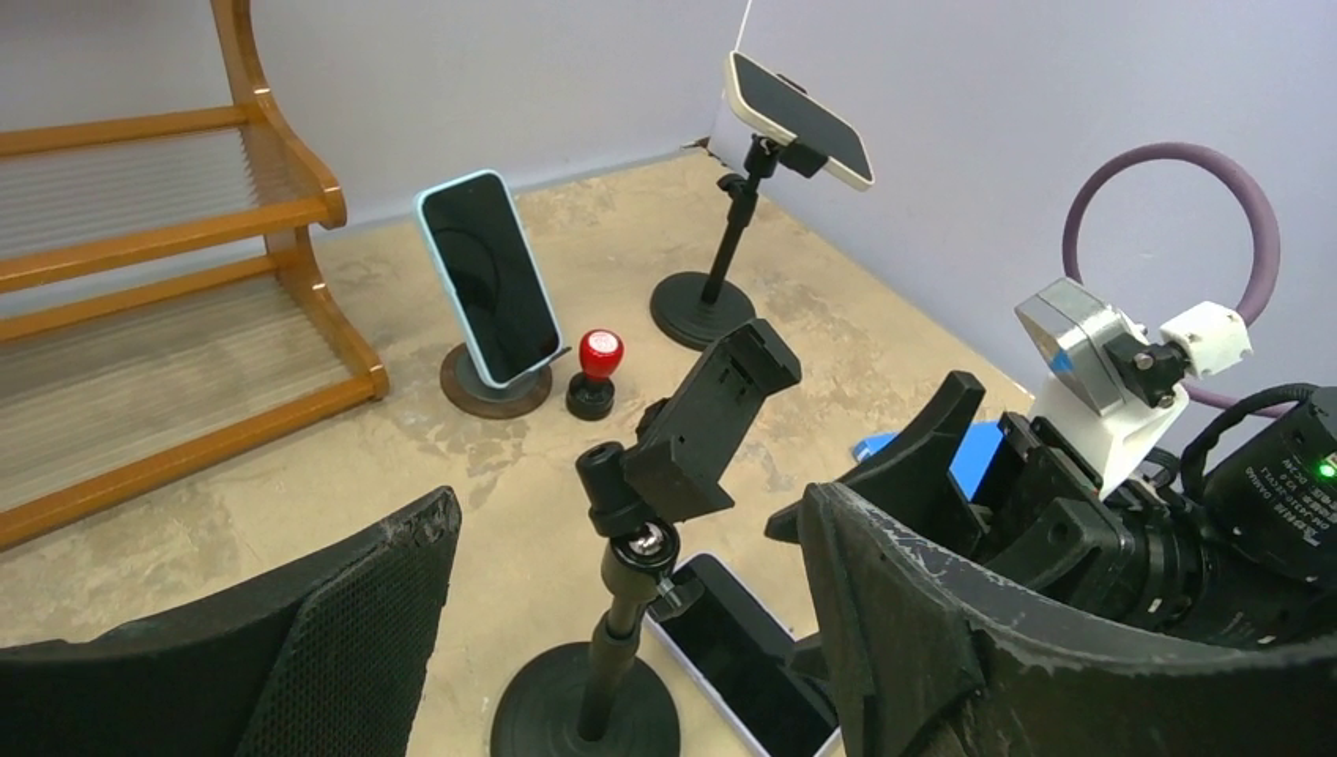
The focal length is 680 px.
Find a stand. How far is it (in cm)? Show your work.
Location: (489, 402)
Endpoints: (441, 372), (544, 399)
Size in the image = √((544 − 441)² + (399 − 372)²) = 106 px
Real size ≈ 8.9 cm
Depth = focal length × real size ÷ size in the image = 680 × 8.9 ÷ 106 = 57.1 cm
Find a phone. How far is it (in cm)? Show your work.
Location: (480, 251)
Endpoints: (453, 179), (526, 373)
Size in the image = √((526 − 453)² + (373 − 179)²) = 207 px
Real size ≈ 14.8 cm
Depth = focal length × real size ÷ size in the image = 680 × 14.8 ÷ 207 = 48.6 cm
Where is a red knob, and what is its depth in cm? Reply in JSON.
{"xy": [601, 343], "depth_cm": 53.5}
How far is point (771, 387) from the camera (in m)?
0.235
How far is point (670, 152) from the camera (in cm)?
98.4
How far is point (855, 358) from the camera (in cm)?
72.4
